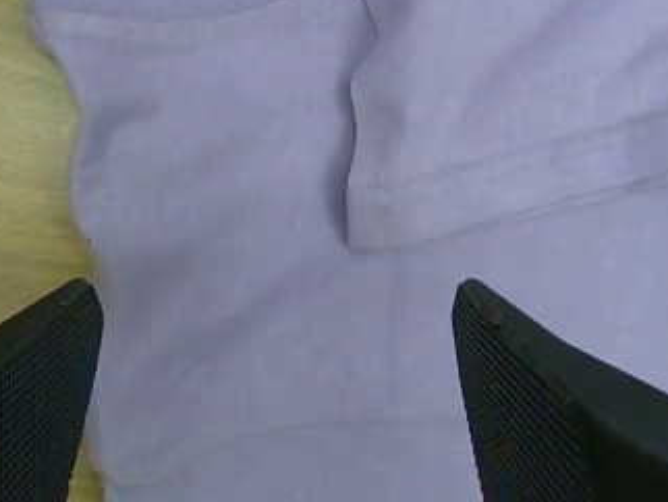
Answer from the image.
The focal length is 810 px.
Q: Which of the point at (615, 276) and the point at (46, 281) is the camera farther from?
A: point at (615, 276)
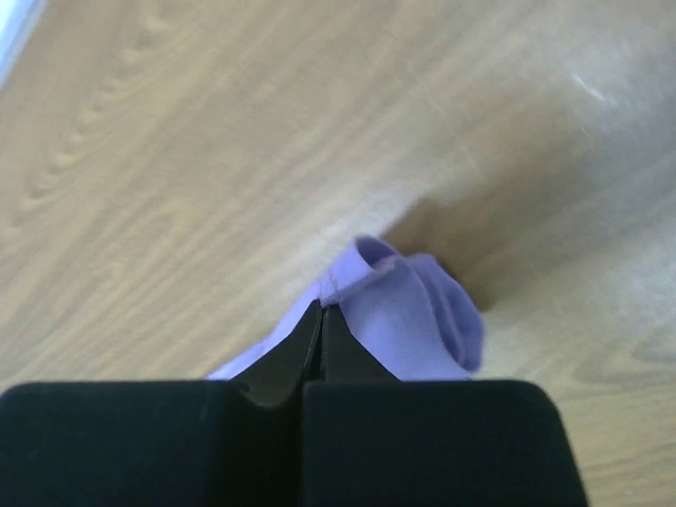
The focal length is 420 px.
Q: Which of the point at (376, 407) and the point at (93, 193) is the camera farther from?
A: point at (93, 193)
